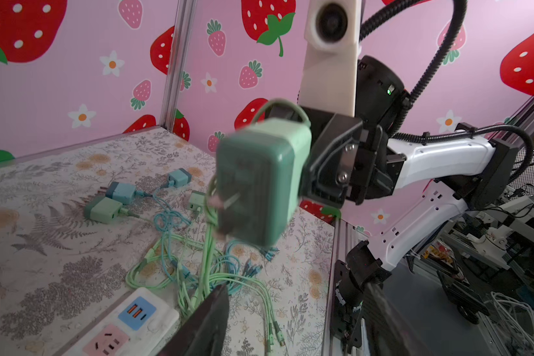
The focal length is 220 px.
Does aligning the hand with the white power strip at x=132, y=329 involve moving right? No.
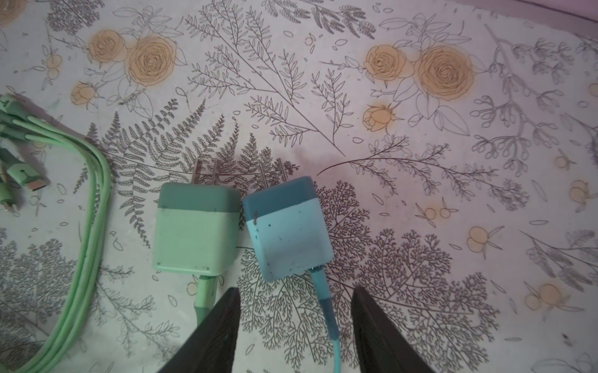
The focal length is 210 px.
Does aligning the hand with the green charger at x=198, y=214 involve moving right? No.
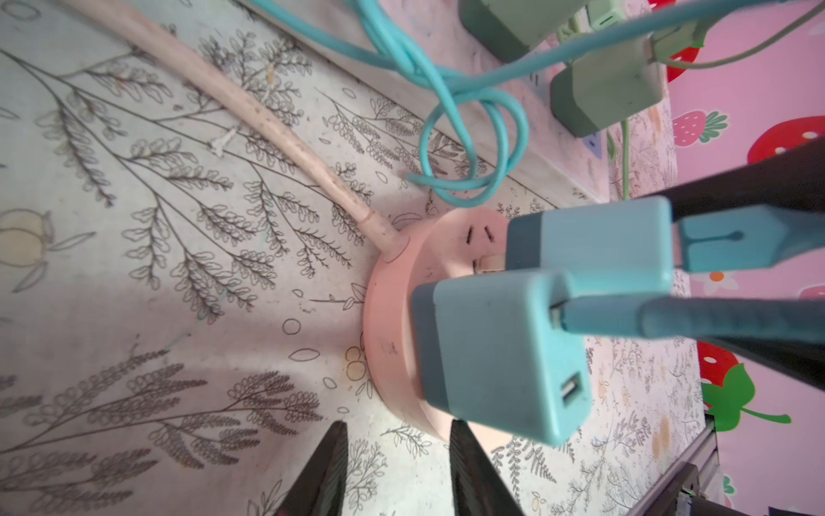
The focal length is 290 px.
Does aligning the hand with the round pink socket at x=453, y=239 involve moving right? Yes.
